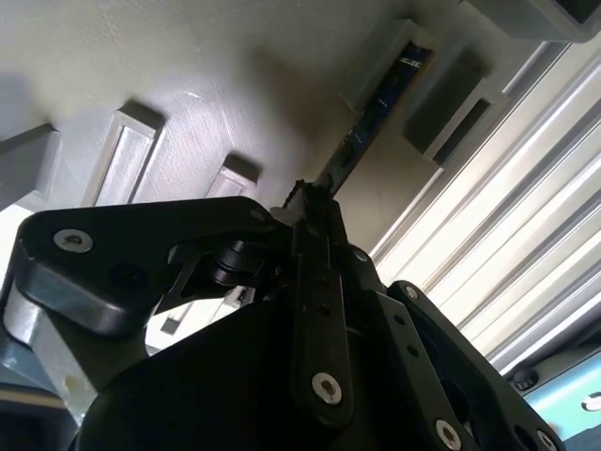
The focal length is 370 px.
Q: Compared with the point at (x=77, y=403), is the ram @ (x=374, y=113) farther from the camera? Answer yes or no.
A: yes
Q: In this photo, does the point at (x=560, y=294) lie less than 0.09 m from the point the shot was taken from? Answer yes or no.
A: no
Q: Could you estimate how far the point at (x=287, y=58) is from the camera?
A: 0.150 m
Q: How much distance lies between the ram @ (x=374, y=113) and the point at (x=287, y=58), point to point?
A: 0.041 m
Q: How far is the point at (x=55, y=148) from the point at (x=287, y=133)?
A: 0.103 m
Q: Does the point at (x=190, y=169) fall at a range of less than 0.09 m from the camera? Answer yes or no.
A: no
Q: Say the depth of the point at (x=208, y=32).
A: 0.144 m
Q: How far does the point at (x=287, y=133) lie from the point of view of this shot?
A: 0.165 m
